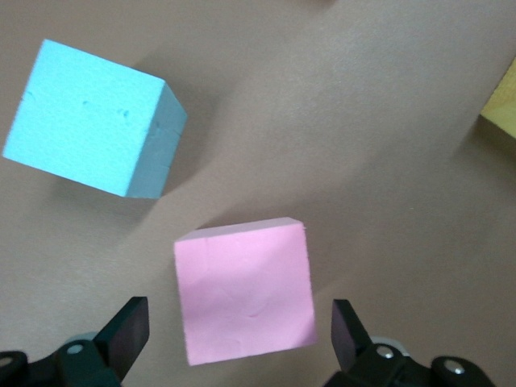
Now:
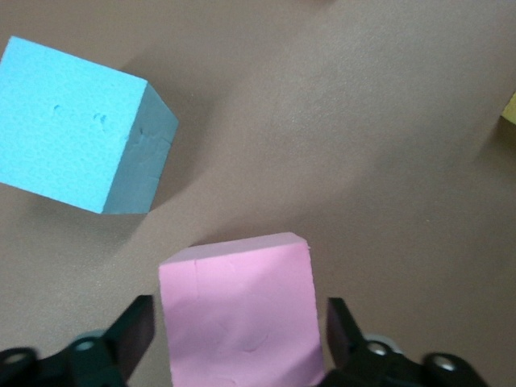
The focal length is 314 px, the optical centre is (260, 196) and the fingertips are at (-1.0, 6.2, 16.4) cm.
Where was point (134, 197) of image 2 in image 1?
[149, 184]
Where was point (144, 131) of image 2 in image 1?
[160, 124]
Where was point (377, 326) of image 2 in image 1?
[364, 302]
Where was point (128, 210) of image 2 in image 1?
[144, 194]
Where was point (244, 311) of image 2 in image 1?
[248, 282]
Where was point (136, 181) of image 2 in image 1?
[152, 169]
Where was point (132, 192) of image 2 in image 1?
[148, 179]
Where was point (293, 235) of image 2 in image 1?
[290, 219]
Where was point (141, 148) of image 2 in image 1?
[157, 140]
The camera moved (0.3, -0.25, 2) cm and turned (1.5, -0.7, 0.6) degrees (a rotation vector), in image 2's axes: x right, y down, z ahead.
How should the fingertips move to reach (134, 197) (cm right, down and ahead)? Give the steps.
Same point in image 1: (149, 184)
Lens distortion: small
Without the rotation = (149, 184) rotated by (-1.5, 0.7, -0.6) degrees = (153, 193)
Shift in x = 153 - 134 = 19 px
Pixels from centre = 153 - 260 = -107 px
Depth = (focal length × move right - pixels from centre × move ahead) / shift = (314 × 0.3 - (-107) × 2) / 19 = (94.2 - (-214)) / 19 = 308.2 / 19 = 16.2 cm
Right of the camera = (x - centre x) × depth / focal length = (134 - 260) × 16.2 / 314 = -6.5 cm
Down from the camera = (y - centre y) × depth / focal length = (197 - 196) × 16.2 / 314 = 0.1 cm
Offset = (right, down, depth) - fingertips = (-6.5, 0.1, 16.2) - (-1.0, 6.2, 16.4) = (-5.5, -6.1, -0.2) cm
Between the fingers? no
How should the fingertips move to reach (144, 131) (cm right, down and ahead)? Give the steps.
Same point in image 1: (160, 124)
Lens distortion: small
Without the rotation = (160, 124) rotated by (-1.5, 0.7, -0.6) degrees = (164, 134)
Shift in x = 164 - 144 = 20 px
Pixels from centre = 164 - 260 = -96 px
Depth = (focal length × move right - pixels from centre × move ahead) / shift = (314 × 0.3 - (-96) × 2) / 20 = (94.2 - (-192)) / 20 = 286.2 / 20 = 14.3 cm
Right of the camera = (x - centre x) × depth / focal length = (144 - 260) × 14.3 / 314 = -5.3 cm
Down from the camera = (y - centre y) × depth / focal length = (131 - 196) × 14.3 / 314 = -3.0 cm
Offset = (right, down, depth) - fingertips = (-5.3, -3.0, 14.3) - (-1.0, 6.2, 16.4) = (-4.3, -9.2, -2.1) cm
Between the fingers? no
